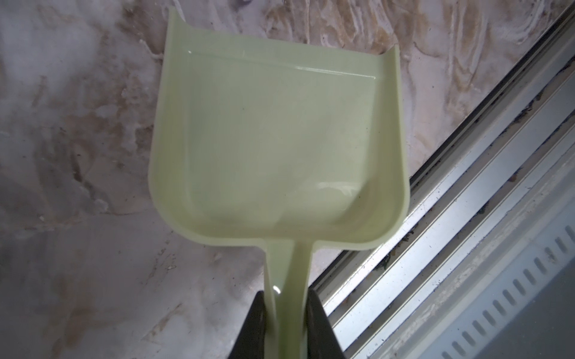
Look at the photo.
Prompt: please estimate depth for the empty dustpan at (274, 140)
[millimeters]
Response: 117

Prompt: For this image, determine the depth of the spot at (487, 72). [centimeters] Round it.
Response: 14

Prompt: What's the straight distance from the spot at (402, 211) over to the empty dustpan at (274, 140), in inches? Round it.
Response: 3

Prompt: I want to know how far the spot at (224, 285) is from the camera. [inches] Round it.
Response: 6

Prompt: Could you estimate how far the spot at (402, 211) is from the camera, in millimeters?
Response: 98

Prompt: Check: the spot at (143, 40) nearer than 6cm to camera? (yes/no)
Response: no

